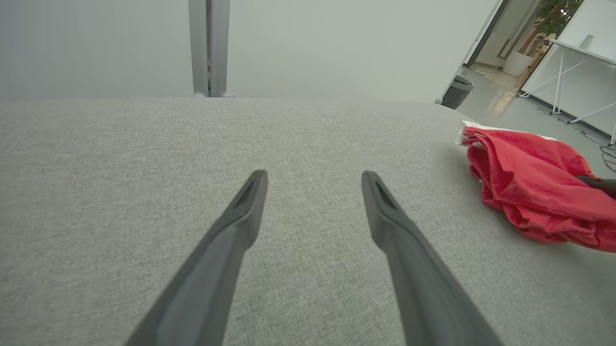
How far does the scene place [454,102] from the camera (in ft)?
3.818

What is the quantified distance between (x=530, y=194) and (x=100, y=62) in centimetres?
69.9

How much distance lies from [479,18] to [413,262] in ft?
3.828

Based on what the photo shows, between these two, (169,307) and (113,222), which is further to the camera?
(113,222)

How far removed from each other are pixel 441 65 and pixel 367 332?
1072 mm

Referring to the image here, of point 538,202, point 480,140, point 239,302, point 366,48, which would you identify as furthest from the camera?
point 366,48

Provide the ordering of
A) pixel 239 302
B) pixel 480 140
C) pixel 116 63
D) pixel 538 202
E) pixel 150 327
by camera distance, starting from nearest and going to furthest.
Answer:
1. pixel 150 327
2. pixel 239 302
3. pixel 538 202
4. pixel 480 140
5. pixel 116 63

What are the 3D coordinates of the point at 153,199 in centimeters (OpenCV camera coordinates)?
(-10.6, 2.4, 15.9)

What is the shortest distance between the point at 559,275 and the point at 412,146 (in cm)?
19.4

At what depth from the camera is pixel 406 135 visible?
13.17 inches

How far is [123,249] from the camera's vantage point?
0.427 feet

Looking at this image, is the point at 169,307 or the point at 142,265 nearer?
the point at 169,307

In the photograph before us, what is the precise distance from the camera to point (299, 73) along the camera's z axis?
0.660 m

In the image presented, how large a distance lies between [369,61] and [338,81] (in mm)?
121

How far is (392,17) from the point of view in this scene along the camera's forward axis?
680 mm

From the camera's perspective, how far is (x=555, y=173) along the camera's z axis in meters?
0.242

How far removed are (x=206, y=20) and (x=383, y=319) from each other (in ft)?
1.949

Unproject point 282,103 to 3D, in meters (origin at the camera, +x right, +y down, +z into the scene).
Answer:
(-0.037, -0.089, 0.337)

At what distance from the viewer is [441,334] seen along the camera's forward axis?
0.170ft

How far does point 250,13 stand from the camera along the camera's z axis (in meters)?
0.510

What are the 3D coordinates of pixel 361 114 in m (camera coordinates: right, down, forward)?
(0.085, -0.081, 0.369)

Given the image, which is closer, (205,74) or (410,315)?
(410,315)

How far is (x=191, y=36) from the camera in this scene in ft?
1.595
